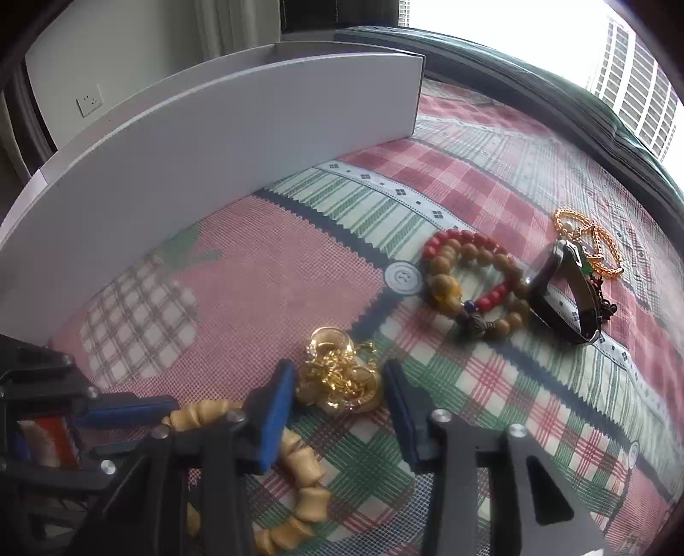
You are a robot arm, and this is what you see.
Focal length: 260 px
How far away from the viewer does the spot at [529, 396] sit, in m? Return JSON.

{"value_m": 0.110}

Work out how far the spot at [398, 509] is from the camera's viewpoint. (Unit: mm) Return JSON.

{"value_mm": 88}

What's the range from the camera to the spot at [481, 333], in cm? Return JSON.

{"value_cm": 12.4}

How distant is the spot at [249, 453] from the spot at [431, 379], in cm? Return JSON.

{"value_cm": 9.3}

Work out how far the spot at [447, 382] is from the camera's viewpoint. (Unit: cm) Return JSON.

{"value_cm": 11.9}

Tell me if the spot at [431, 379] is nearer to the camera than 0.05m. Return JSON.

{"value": false}

